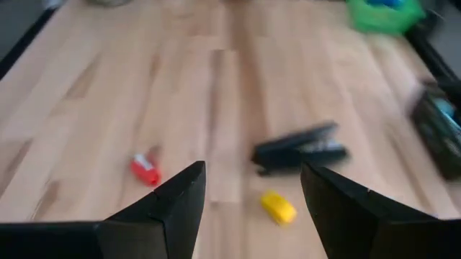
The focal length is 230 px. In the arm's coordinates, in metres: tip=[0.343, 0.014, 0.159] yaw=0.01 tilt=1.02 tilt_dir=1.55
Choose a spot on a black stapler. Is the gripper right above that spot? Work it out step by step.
Black stapler: pixel (310, 146)
Spot straight below the gripper: (238, 247)
Error right in the image ≈ 0.089 m
Error up in the image ≈ 0.113 m
Image right, in the arm's axes = (cos(yaw), sin(yaw)) = (cos(0.01), sin(0.01)) = (1.000, 0.010)
Image up, in the arm's axes = (-sin(yaw), cos(yaw)) = (-0.010, 1.000)
Move = error right × image right + error up × image up = 0.089 × (1.000, 0.010) + 0.113 × (-0.010, 1.000) = (0.088, 0.114) m
Goal = tip + move = (0.343, 0.014) + (0.088, 0.114) = (0.431, 0.128) m
Distance to move = √(0.088² + 0.114²) = 0.144 m
Lined up (within 0.02 m)? 0.144 ≥ 0.02, so no
